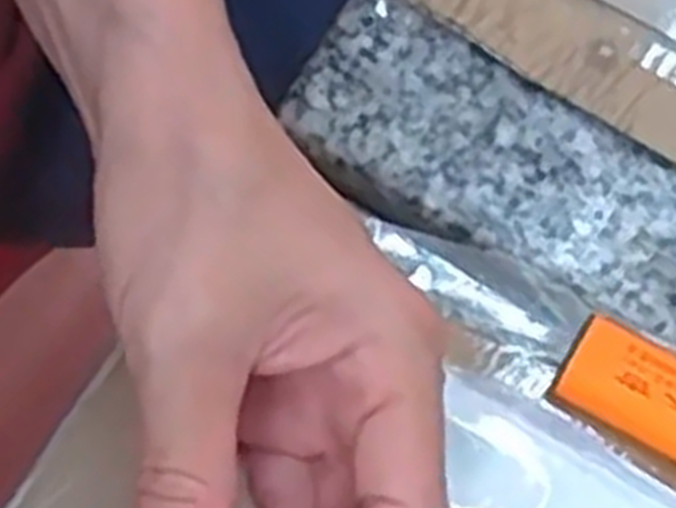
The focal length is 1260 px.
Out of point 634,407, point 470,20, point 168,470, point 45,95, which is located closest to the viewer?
point 168,470

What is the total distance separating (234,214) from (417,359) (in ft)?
0.15

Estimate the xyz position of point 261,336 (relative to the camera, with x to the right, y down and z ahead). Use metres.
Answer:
(-0.015, 0.017, 0.258)

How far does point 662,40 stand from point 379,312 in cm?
12.3

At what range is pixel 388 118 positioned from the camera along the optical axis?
1.091 ft

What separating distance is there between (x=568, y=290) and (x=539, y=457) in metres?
0.04

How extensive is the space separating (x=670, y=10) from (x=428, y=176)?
77 mm

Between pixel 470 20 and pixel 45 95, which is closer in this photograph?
pixel 470 20

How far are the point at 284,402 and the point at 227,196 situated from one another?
0.05 metres

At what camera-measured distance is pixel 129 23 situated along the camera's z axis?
281mm

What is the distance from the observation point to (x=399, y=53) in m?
0.34

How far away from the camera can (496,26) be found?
332 mm

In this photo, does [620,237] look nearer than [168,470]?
No

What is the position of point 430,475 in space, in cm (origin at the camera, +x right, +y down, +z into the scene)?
(1.9, 4.5, 25.6)

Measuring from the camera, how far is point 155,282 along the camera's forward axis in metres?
0.25

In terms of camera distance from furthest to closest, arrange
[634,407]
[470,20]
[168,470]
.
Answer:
[470,20] → [634,407] → [168,470]

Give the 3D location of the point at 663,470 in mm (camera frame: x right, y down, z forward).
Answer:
(80, 53, 303)

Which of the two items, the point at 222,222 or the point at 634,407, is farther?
the point at 634,407

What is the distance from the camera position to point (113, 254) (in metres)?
0.26

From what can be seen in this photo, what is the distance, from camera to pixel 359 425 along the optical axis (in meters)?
0.26

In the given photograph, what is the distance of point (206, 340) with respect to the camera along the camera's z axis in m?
0.25

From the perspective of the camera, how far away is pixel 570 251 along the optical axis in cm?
32.2

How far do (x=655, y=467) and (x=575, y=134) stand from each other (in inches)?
3.52
